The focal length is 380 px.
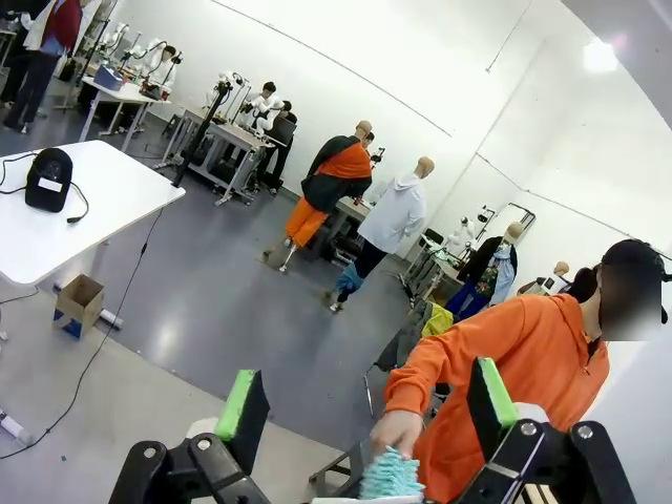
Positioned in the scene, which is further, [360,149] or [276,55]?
[276,55]

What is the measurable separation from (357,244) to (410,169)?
1475 millimetres

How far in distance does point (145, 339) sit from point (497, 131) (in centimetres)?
532.8

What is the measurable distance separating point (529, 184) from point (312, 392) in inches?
191.29

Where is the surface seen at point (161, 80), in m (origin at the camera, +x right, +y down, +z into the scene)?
(-2.407, -2.439, 4.456)

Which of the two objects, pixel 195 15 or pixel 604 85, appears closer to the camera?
pixel 604 85

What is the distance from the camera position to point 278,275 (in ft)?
11.620

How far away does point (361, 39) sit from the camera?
4772mm

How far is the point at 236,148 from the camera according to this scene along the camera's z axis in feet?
15.611

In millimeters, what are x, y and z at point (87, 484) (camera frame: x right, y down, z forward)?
(-952, 869, 1042)

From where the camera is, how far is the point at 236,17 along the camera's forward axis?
4662 millimetres

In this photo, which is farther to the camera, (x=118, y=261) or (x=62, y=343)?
(x=118, y=261)

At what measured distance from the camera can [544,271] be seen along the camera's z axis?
161.02 inches

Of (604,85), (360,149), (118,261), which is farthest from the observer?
(604,85)

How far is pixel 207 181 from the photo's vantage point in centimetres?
465.6

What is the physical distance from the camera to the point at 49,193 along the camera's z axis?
2.985 feet

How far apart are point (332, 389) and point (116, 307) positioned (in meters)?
1.512

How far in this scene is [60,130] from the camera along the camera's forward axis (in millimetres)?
3345

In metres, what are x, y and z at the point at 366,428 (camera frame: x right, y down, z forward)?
(0.201, 1.121, 2.320)

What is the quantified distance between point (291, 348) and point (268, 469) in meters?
1.109

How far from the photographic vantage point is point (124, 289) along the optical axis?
2.173 meters

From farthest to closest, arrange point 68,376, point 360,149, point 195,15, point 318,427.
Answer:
1. point 195,15
2. point 360,149
3. point 318,427
4. point 68,376

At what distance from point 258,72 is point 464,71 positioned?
299.0cm
